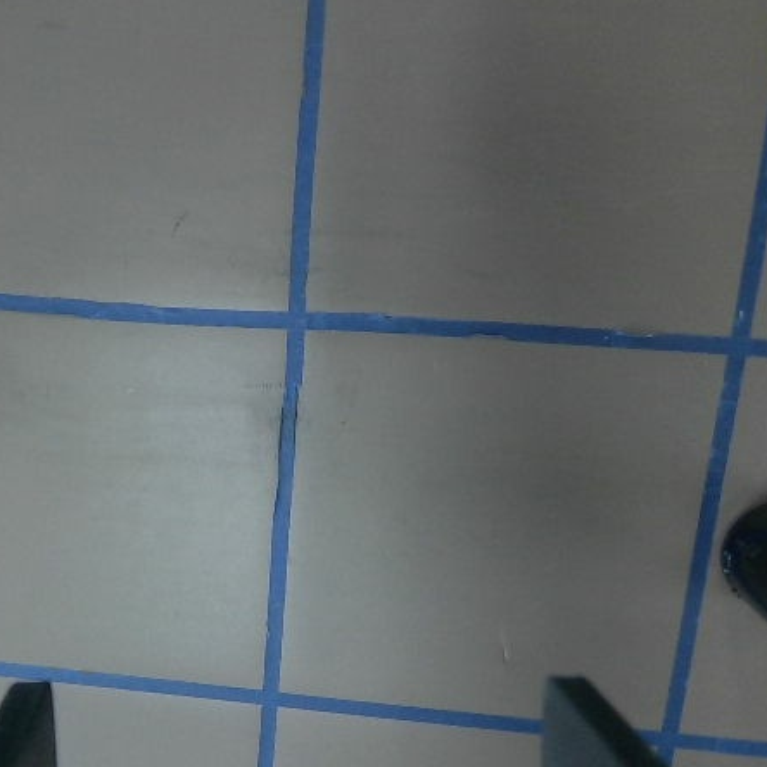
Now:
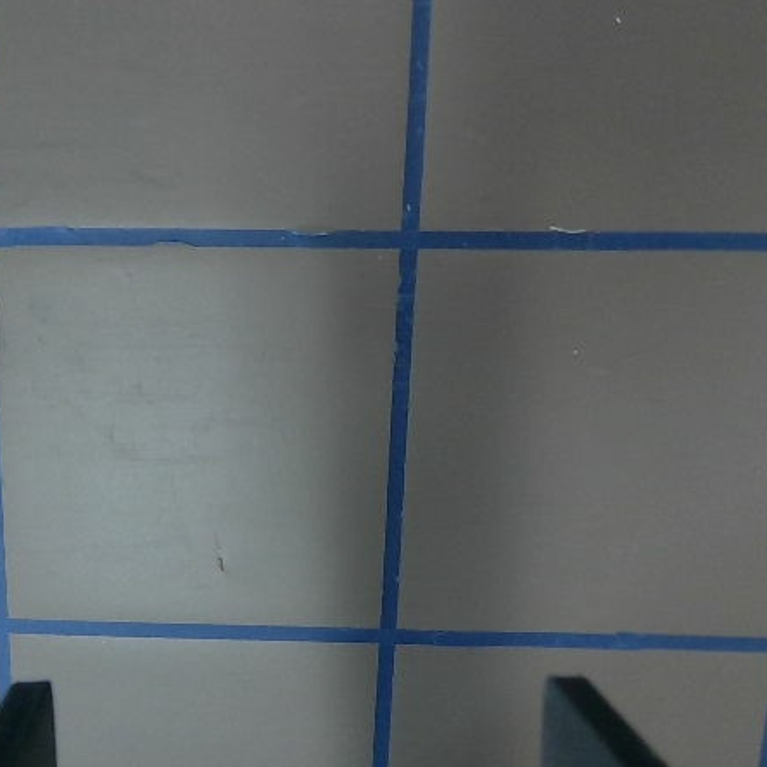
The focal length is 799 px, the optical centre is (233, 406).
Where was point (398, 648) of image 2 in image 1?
[676, 752]
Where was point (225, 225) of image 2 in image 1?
[547, 321]
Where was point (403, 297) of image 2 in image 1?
[725, 403]
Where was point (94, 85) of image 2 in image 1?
[429, 178]
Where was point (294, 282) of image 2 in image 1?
[613, 381]
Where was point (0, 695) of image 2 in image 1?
out of view
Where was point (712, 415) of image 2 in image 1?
out of view
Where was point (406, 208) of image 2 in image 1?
[739, 314]
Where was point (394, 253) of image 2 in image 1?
[721, 358]
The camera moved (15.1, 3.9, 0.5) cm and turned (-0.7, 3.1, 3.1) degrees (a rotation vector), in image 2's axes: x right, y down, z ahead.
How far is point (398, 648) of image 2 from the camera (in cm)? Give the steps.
Same point in image 1: (676, 752)
Lens distortion: small
Without the rotation = (676, 752) rotated by (0.7, -3.1, -3.1) degrees = (636, 708)
Disparity in x = 636 - 398 = 238 px
Pixels from centre = 636 - 233 = 403 px
Depth = (focal length * move right - pixels from centre * move ahead) / disparity = (799 * 15.1 - 403 * 0.5) / 238 = (12064.9 - 201.5) / 238 = 11863.4 / 238 = 49.8 cm
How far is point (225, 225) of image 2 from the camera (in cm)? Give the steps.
Same point in image 1: (547, 321)
Lens distortion: small
Without the rotation = (547, 321) rotated by (0.7, -3.1, -3.1) degrees = (493, 297)
Disparity in x = 493 - 225 = 268 px
Pixels from centre = 493 - 233 = 260 px
Depth = (focal length * move right - pixels from centre * move ahead) / disparity = (799 * 15.1 - 260 * 0.5) / 268 = (12064.9 - 130) / 268 = 11934.9 / 268 = 44.5 cm
